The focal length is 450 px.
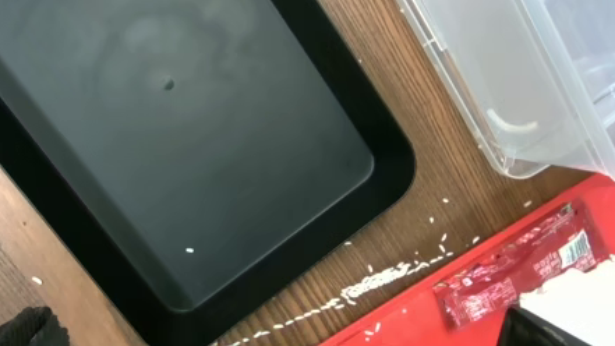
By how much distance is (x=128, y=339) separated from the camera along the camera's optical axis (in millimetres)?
282

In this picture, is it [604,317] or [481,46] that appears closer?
[481,46]

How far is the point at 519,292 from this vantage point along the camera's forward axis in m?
0.319

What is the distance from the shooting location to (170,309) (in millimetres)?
286

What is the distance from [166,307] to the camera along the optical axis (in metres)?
0.285

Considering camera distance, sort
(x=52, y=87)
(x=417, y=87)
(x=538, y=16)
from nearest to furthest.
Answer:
(x=538, y=16) < (x=52, y=87) < (x=417, y=87)

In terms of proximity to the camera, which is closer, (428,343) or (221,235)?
(221,235)

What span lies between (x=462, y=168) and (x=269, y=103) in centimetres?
14.4

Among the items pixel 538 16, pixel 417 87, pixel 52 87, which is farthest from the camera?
pixel 417 87

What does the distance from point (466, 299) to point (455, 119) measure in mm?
125

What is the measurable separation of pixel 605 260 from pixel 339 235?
208 mm

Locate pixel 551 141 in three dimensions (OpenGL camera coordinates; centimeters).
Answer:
(13.7, 1.8, -26.2)

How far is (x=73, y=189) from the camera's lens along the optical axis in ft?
0.878

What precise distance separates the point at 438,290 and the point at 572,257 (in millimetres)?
100

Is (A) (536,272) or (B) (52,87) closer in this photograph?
(B) (52,87)

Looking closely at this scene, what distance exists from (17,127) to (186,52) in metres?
0.109

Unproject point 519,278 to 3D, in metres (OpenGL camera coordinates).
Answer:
(0.146, -0.073, -0.320)

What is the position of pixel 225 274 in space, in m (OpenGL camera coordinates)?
(-0.054, -0.066, -0.292)

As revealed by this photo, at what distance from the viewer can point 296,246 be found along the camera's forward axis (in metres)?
0.295

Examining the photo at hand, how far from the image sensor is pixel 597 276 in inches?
12.86

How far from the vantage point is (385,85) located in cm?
30.9

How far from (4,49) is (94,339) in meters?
0.184

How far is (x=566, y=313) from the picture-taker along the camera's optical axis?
0.327 metres
